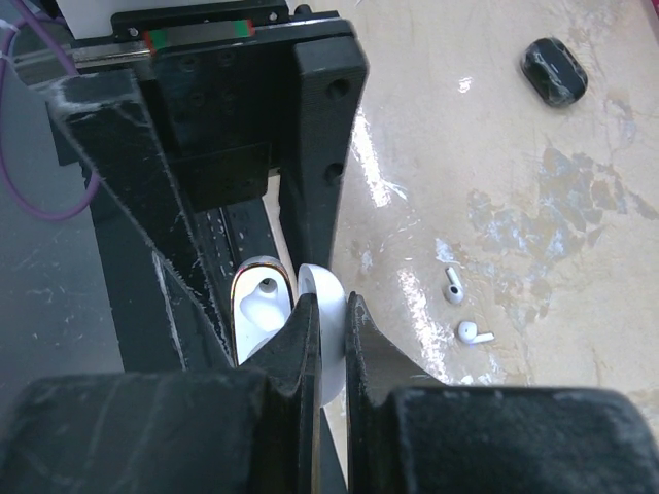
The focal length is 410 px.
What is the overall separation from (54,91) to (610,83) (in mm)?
450

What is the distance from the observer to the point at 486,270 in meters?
0.35

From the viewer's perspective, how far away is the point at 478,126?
0.38 metres

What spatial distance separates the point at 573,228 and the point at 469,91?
0.522 ft

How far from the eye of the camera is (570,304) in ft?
1.15

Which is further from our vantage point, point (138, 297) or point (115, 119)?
point (138, 297)

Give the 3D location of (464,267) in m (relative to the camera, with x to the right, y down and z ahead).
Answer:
(0.112, 0.012, 0.356)

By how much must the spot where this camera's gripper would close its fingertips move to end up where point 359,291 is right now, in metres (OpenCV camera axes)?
(0.021, 0.016, 0.204)

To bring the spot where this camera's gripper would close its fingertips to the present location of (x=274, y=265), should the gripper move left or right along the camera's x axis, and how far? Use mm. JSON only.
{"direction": "left", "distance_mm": 22}

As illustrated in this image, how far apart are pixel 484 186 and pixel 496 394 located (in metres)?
0.36

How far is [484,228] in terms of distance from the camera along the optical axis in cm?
36.1

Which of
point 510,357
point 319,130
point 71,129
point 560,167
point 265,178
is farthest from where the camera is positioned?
point 560,167

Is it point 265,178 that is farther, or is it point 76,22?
point 265,178

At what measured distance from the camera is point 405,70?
0.38 metres

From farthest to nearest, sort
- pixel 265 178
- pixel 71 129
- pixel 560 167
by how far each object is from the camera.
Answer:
pixel 560 167 > pixel 265 178 > pixel 71 129

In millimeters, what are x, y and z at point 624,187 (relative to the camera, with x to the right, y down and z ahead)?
(262, -60, 366)

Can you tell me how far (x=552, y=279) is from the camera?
0.35 metres

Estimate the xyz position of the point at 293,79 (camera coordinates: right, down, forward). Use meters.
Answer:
(-0.013, -0.051, 0.120)

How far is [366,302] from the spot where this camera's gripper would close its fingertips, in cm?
20.6

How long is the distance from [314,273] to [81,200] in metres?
0.31

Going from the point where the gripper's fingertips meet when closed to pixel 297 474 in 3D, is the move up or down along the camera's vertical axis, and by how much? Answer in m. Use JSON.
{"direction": "down", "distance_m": 0.018}

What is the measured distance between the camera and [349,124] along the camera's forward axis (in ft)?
0.44

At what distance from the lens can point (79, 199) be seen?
0.36 meters

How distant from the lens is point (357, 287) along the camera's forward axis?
13.94 inches

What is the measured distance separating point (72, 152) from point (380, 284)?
0.30m

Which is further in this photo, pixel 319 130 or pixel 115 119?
pixel 319 130

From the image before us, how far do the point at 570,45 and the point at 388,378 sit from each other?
17.36 inches
